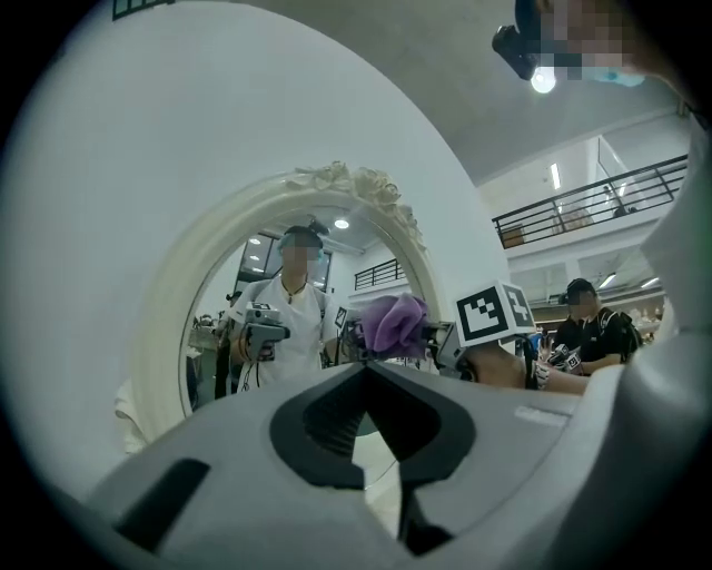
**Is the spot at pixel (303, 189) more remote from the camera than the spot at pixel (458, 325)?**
yes

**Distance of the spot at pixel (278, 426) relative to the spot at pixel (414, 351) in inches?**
11.5 in

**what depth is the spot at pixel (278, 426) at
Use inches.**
1.8 in

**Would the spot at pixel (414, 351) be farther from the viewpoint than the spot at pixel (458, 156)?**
no

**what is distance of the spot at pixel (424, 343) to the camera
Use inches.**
9.7 in

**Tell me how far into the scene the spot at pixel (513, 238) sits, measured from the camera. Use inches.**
105.9 in

